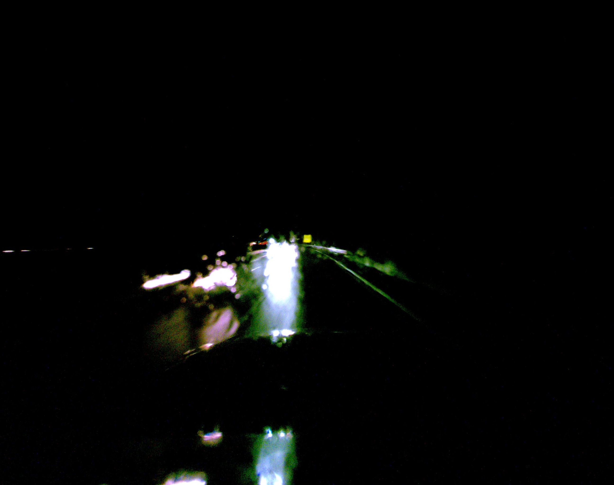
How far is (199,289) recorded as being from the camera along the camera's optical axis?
22.4 ft

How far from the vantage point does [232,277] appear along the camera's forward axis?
717 cm

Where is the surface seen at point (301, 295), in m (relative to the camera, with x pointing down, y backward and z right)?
(1.57, -6.68, -0.27)

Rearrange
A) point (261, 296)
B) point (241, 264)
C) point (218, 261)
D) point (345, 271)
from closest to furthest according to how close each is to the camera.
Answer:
point (261, 296) → point (218, 261) → point (241, 264) → point (345, 271)

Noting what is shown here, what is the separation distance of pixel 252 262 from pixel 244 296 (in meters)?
2.34

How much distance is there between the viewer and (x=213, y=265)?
23.9 ft

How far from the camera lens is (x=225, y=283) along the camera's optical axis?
7.02 metres

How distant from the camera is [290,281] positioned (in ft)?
31.2

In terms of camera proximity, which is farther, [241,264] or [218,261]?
[241,264]

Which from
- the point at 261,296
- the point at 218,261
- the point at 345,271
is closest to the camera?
the point at 261,296

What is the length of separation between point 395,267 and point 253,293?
5.03 metres

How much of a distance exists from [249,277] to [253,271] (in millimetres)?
774

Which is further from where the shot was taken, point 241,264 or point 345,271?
point 345,271

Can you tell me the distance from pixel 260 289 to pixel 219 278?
1.35m

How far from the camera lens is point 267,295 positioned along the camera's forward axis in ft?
23.1

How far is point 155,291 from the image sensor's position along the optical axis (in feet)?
27.7

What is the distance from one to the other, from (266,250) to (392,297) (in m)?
73.6

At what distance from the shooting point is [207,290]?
6.92 metres

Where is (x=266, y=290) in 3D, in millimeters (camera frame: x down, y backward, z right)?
(1560, -7320, -1428)

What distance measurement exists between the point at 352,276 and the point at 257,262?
432 centimetres

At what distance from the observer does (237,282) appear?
7352 millimetres

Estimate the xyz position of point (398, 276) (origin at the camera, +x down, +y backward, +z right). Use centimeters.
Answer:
(121, -798, 301)
